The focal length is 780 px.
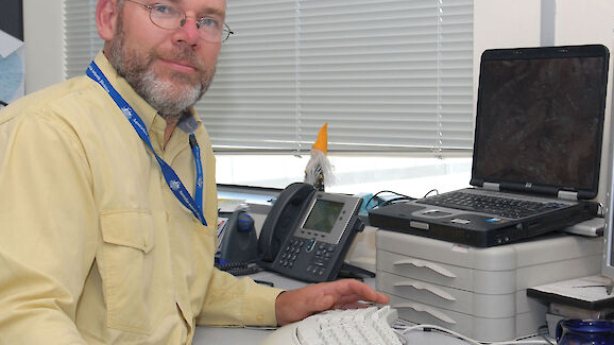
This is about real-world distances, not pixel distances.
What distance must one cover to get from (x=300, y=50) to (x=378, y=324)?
1260 mm

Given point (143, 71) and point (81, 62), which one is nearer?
point (143, 71)

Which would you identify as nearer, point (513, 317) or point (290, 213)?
point (513, 317)

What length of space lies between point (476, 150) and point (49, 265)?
3.27 ft

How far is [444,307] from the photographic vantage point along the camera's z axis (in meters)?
1.42

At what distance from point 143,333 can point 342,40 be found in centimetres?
130

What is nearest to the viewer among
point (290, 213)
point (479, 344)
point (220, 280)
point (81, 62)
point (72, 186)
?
point (72, 186)

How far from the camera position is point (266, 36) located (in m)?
2.46

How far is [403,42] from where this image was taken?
2145mm

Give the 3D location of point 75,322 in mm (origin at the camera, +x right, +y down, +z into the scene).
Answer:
(-348, 226, 1182)

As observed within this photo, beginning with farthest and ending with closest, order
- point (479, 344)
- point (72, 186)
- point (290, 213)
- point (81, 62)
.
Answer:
1. point (81, 62)
2. point (290, 213)
3. point (479, 344)
4. point (72, 186)

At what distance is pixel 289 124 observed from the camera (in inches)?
95.6

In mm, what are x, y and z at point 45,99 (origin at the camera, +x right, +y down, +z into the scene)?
(-396, -111, 1193)

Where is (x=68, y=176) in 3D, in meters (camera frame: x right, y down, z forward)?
(-0.34, 0.01, 1.11)

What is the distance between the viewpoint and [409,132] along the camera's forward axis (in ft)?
7.06

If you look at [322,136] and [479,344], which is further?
[322,136]

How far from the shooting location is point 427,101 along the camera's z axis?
2.10 metres

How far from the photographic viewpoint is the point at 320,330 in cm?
130

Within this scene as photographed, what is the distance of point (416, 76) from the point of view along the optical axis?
2.12 m

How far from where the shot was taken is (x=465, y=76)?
6.65 feet

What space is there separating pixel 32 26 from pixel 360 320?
2269 mm

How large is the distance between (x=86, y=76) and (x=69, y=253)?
1.19ft

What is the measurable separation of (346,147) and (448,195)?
0.69 m
